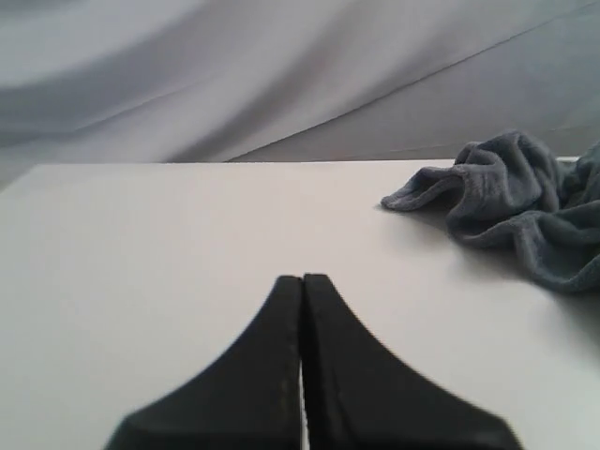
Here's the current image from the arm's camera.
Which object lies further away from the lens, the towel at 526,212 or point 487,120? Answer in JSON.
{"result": "point 487,120"}
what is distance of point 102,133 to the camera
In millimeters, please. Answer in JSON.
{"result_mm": 1164}
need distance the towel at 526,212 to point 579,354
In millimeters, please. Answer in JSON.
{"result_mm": 177}
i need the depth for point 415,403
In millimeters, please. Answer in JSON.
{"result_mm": 63}
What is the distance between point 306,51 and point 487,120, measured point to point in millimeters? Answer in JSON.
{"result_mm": 483}
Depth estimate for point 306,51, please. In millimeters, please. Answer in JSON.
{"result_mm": 1044}
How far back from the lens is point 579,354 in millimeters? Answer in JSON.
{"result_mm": 336}
